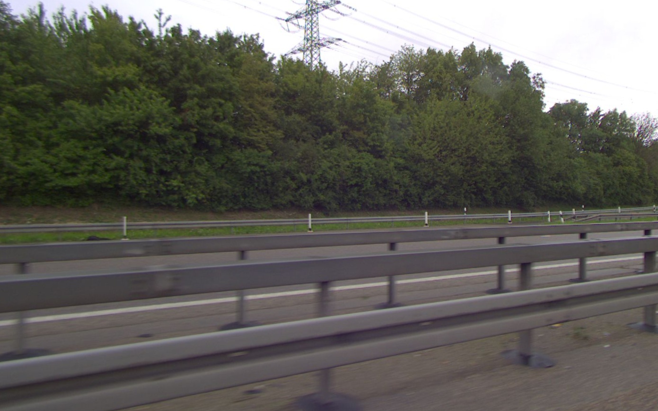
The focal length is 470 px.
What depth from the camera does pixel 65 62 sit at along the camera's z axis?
27.2m

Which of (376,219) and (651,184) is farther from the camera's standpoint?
(651,184)

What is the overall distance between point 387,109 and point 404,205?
27.8ft

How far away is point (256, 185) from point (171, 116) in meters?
7.00

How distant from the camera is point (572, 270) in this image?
28.3ft

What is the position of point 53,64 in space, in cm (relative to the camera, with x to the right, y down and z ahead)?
(-1528, -761, 2741)

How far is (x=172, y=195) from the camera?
2910 centimetres

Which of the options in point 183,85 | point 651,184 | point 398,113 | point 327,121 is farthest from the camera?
point 651,184

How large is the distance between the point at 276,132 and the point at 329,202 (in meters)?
6.31

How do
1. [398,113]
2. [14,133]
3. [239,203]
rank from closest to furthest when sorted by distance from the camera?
1. [14,133]
2. [239,203]
3. [398,113]

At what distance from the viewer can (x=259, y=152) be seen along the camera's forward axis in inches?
1262

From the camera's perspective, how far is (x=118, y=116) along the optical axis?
26.0m

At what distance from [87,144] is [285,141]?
12.6 m

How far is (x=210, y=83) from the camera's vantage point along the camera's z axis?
102 feet

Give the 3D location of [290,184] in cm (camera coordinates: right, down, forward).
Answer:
(-268, -144, 3388)

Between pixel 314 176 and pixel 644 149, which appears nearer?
pixel 314 176

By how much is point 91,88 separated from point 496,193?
3628 centimetres

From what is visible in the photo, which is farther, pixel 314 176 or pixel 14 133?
pixel 314 176

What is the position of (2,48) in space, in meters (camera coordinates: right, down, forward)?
(-16.56, -7.71, 25.30)

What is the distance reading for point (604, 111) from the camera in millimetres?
64905

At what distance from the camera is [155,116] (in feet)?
90.3

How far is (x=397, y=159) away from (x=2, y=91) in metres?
26.5

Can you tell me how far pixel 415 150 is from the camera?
42528mm
